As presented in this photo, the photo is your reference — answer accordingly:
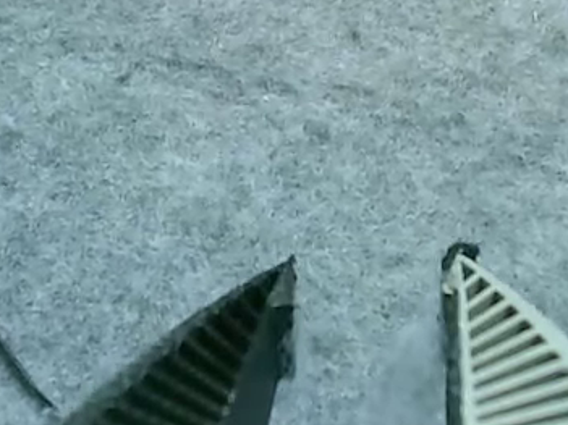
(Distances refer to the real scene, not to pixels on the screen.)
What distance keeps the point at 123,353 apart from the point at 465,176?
95 millimetres

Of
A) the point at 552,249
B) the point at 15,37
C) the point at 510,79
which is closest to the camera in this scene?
the point at 552,249

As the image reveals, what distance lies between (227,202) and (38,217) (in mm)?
52

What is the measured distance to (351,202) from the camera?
187 millimetres

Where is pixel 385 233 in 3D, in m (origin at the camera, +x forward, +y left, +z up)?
(0.182, -0.025, -0.005)

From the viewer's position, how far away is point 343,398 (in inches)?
6.61

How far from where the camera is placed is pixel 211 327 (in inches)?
4.60

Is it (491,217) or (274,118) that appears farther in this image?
(274,118)

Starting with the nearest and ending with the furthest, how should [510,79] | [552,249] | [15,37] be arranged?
[552,249], [510,79], [15,37]

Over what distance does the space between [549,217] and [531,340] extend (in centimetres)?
7.6

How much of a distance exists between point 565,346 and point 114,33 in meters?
0.167

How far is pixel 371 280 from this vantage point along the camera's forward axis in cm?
17.8

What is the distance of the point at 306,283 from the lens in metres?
0.180

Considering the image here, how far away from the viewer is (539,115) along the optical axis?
0.187 m

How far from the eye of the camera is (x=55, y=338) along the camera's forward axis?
18.6 cm

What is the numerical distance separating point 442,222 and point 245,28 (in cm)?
8.4

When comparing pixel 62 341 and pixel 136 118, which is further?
pixel 136 118

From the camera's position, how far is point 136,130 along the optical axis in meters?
0.207

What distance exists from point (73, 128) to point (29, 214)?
0.027 metres

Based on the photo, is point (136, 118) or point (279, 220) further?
point (136, 118)

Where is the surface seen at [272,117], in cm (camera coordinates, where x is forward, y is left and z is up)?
(20.1, 0.3, 2.6)

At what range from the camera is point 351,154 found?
19.2 cm

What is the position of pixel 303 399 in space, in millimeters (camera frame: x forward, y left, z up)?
(169, -5, -43)
